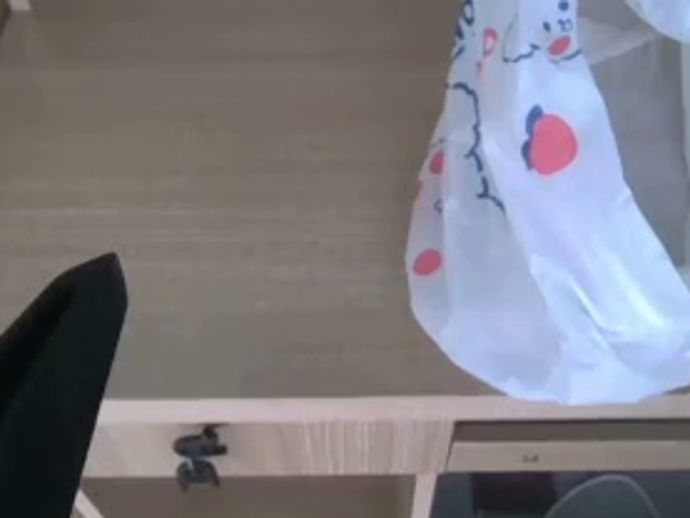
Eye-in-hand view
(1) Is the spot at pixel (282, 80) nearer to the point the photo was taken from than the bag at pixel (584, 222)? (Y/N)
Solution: N
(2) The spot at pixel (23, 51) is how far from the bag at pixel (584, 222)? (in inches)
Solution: About 17.5 inches apart.
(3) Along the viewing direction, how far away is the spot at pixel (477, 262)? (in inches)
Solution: 16.6 inches, roughly.
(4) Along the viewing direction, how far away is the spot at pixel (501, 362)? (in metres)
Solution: I'd estimate 0.406 metres.
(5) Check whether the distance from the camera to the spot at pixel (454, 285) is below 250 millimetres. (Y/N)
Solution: N
